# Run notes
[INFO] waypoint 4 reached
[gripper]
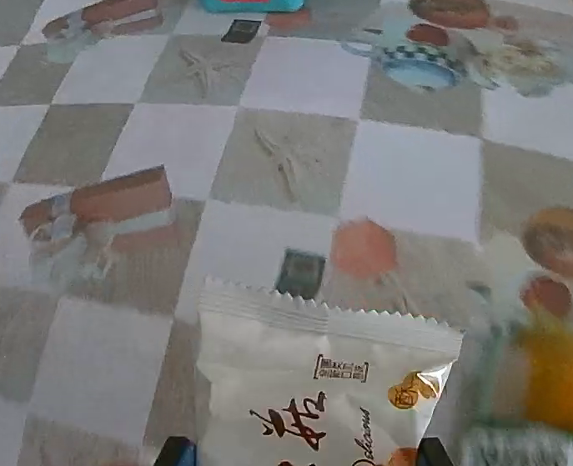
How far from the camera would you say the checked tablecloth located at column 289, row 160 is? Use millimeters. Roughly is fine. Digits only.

264

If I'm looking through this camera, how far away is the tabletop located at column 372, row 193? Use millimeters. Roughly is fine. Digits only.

250

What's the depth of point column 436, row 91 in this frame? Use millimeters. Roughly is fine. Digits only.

275

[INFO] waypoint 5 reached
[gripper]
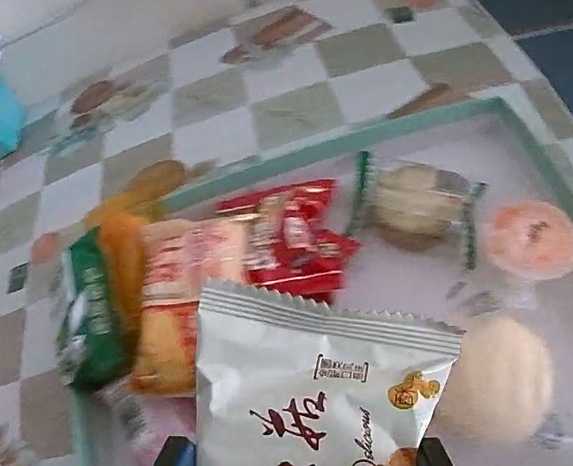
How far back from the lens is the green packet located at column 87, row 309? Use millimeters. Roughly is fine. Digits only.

255

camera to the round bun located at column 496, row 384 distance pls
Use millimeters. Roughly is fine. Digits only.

187

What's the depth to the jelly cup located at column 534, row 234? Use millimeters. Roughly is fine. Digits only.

232

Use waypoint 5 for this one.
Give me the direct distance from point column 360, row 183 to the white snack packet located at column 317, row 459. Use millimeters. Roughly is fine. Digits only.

225

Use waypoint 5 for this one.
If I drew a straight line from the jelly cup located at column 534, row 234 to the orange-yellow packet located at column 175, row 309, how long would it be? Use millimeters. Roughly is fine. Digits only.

175

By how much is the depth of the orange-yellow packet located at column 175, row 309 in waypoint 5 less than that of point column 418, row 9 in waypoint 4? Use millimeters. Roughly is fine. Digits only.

82

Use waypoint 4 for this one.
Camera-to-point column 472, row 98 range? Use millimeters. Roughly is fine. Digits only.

270

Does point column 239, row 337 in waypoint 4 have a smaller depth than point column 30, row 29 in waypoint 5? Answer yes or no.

yes

